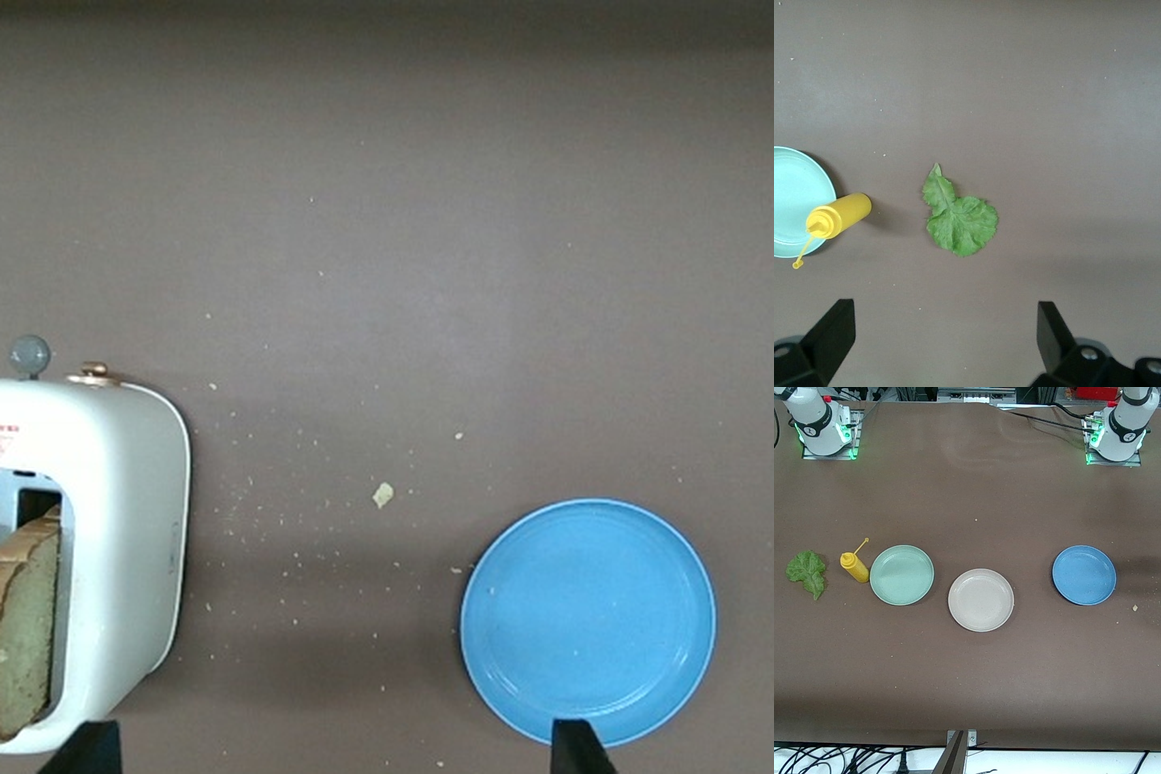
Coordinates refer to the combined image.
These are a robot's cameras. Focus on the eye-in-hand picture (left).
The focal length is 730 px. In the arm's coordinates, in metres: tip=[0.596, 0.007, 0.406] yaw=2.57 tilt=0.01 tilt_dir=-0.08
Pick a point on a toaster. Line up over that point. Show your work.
Toaster: at (68, 546)
Going straight down, the gripper lands at: (378, 489)
Gap right in the image ≈ -0.176 m
Gap up in the image ≈ -0.009 m
Image right, in the arm's axes = (cos(yaw), sin(yaw)) = (cos(2.57), sin(2.57)) = (-0.841, 0.541)
Image up, in the arm's axes = (-sin(yaw), cos(yaw)) = (-0.541, -0.841)
Move = gap right · image right + gap up · image up = -0.176 · (-0.841, 0.541) + (-0.009) · (-0.541, -0.841) = (0.153, -0.088) m
Target = tip + move = (0.596, 0.007) + (0.153, -0.088) = (0.749, -0.081) m
Length of the move = √(0.153² + (-0.088)²) = 0.177 m
Lined up before moving (within 0.02 m)? 0.177 ≥ 0.02, so no
